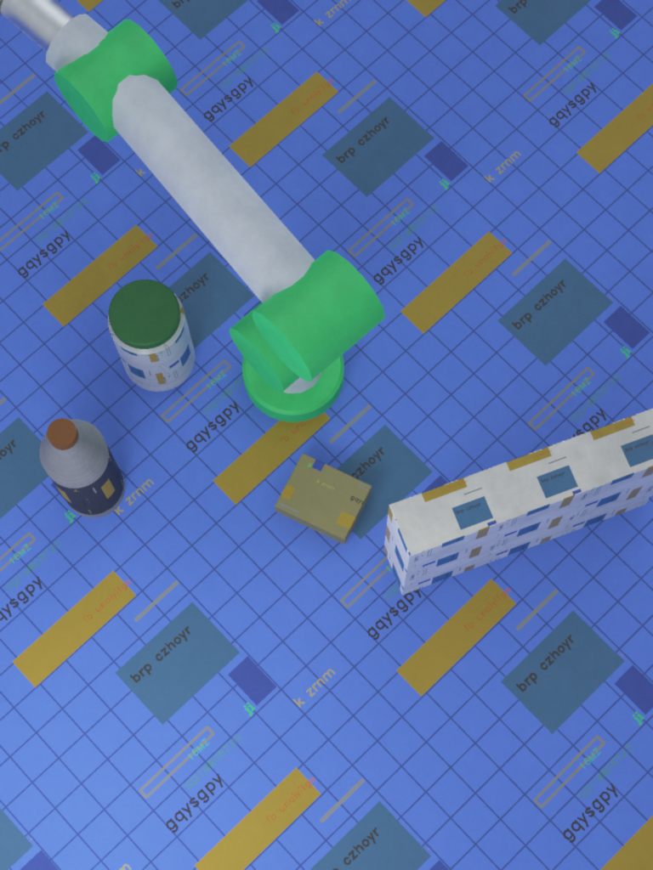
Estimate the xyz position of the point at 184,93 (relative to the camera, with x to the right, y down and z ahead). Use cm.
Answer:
(-17.5, -42.4, 190.7)

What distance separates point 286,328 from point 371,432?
33.8 cm

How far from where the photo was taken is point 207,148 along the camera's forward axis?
156.9 cm

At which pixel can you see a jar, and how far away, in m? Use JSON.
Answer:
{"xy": [151, 335], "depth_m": 1.651}

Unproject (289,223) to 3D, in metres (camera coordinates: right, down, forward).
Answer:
(-0.045, -0.256, 1.854)

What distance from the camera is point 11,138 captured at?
1890 millimetres

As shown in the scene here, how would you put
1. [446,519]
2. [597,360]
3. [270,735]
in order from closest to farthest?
[446,519] → [270,735] → [597,360]

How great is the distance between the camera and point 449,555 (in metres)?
1.599

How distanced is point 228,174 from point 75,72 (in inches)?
8.03

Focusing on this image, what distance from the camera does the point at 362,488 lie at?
68.04 inches

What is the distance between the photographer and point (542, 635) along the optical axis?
5.595 ft

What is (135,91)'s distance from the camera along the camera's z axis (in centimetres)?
159.7

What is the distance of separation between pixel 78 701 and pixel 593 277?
77.3cm

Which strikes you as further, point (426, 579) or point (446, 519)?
point (426, 579)

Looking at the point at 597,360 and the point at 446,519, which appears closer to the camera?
the point at 446,519

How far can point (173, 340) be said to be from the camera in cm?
166.9

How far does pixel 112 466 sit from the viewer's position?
1663 millimetres

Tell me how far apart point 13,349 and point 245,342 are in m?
0.332
